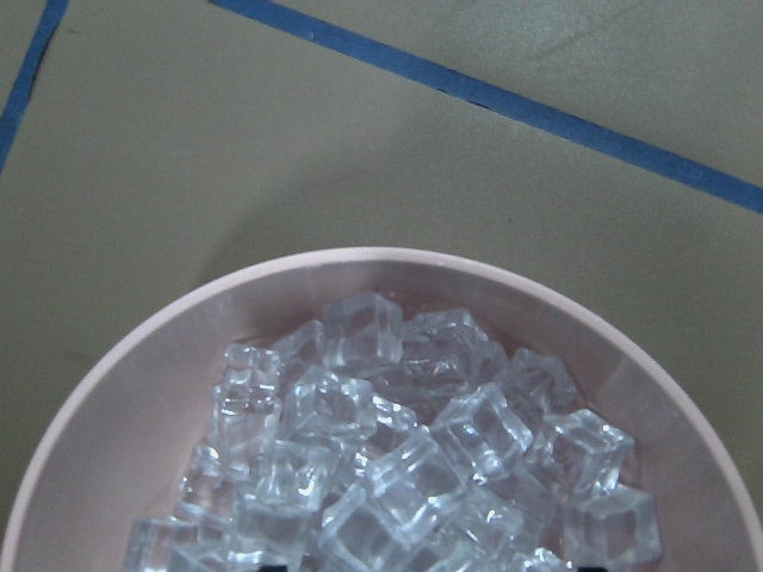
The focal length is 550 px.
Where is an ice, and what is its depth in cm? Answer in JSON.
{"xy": [610, 527], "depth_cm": 17.6}
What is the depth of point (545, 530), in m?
0.18
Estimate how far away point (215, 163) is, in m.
0.24
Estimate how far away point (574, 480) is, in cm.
17.7
